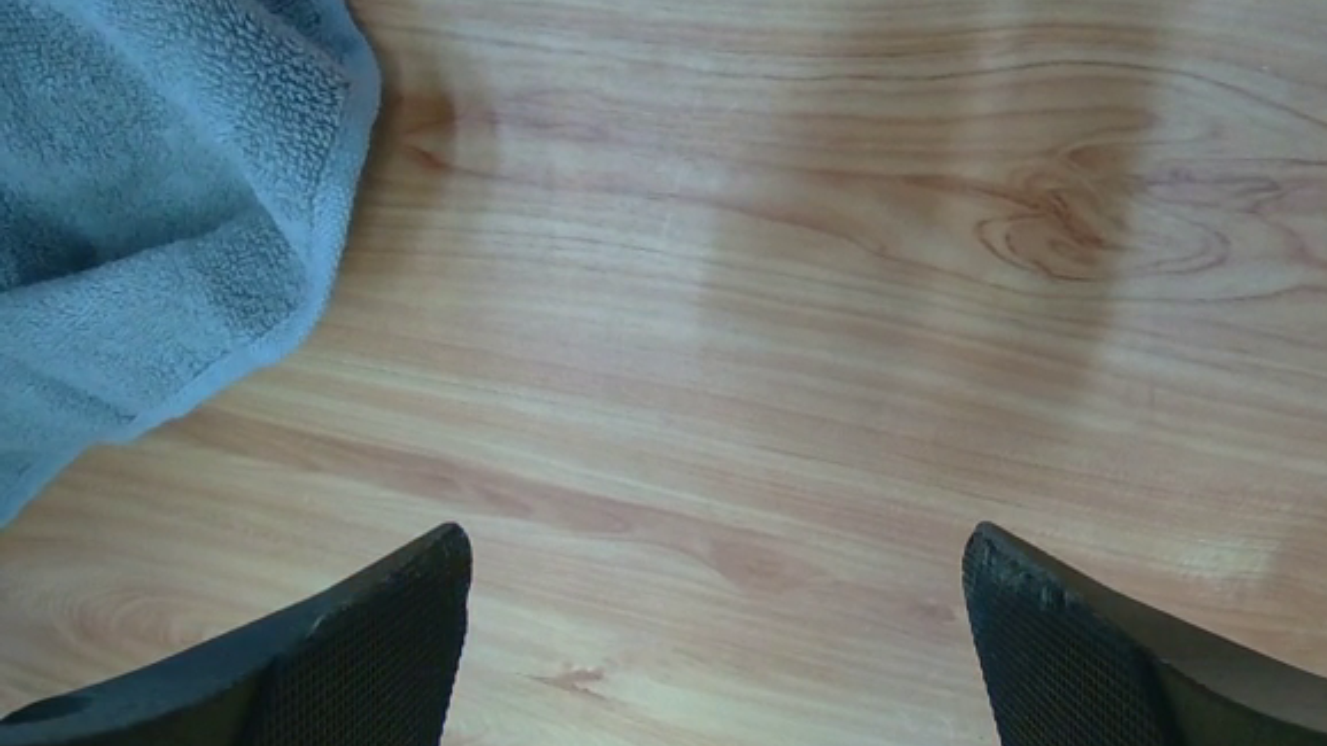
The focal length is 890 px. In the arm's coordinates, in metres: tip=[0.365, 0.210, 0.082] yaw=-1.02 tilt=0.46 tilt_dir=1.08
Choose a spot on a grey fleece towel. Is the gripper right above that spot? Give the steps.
Grey fleece towel: pixel (191, 72)
Going straight down, the gripper lands at: (786, 390)
Offset right in the picture ≈ -0.108 m
Offset up in the picture ≈ 0.070 m
Picture right, in the arm's axes = (cos(yaw), sin(yaw)) = (cos(-1.02), sin(-1.02)) = (0.523, -0.852)
Picture up, in the arm's axes = (-sin(yaw), cos(yaw)) = (0.852, 0.523)
Move = offset right · picture right + offset up · picture up = -0.108 · (0.523, -0.852) + 0.070 · (0.852, 0.523) = (0.003, 0.129) m
Target = tip + move = (0.365, 0.210) + (0.003, 0.129) = (0.368, 0.339) m
Length of the move = √(0.003² + 0.129²) = 0.129 m
Lined up (within 0.02 m)? 0.129 ≥ 0.02, so no
